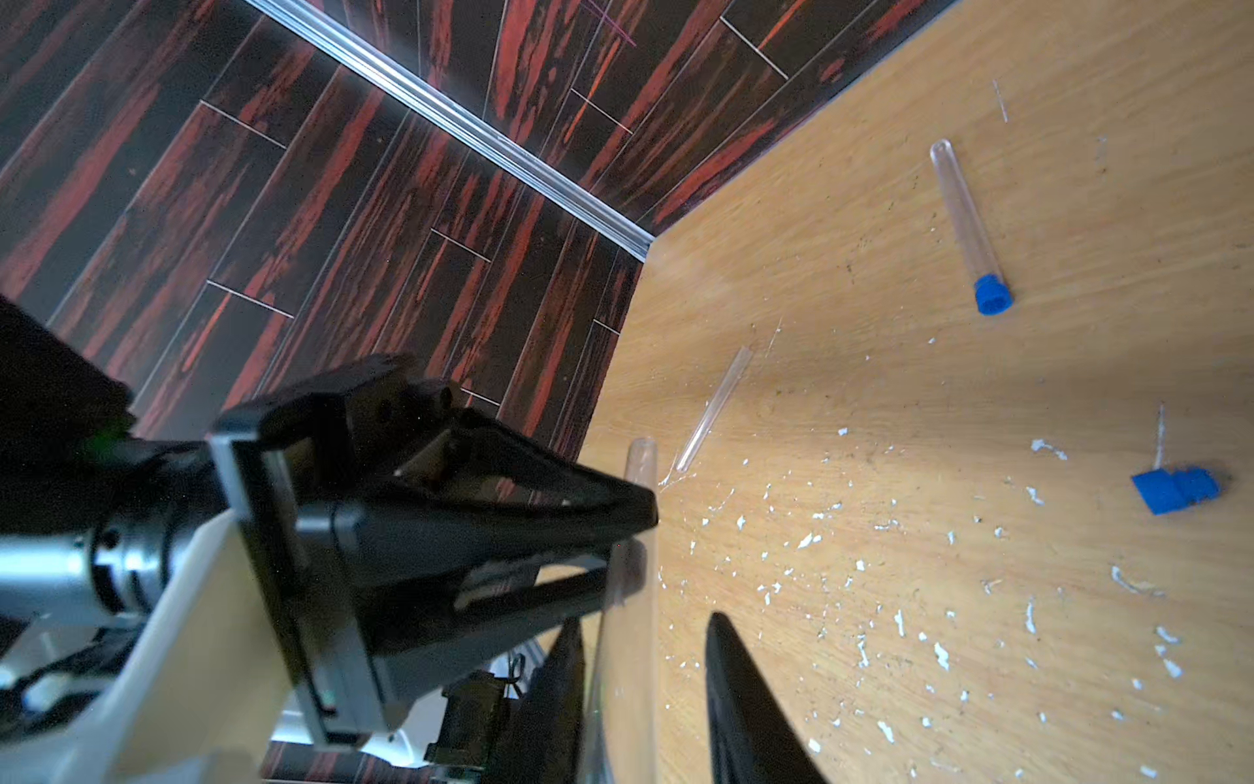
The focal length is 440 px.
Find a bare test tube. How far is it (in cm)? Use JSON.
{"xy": [712, 407], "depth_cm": 49.0}
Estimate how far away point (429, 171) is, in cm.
80.0
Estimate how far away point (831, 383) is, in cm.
35.6
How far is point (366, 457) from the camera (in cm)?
12.7
